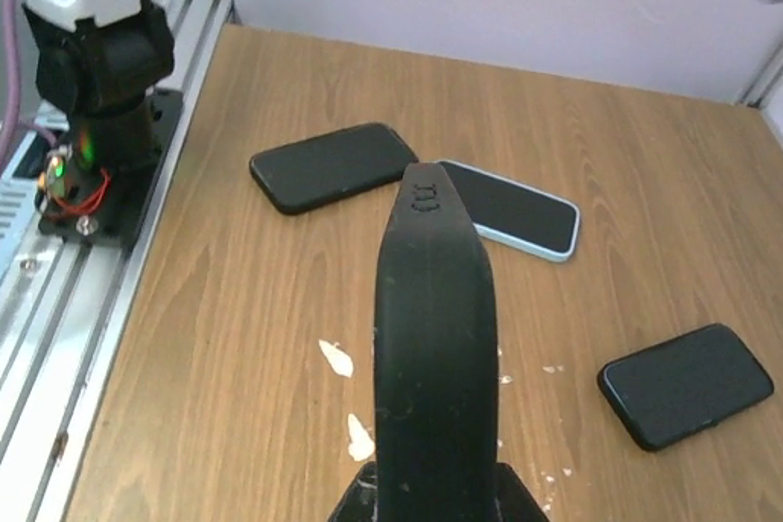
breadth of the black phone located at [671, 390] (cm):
7.7
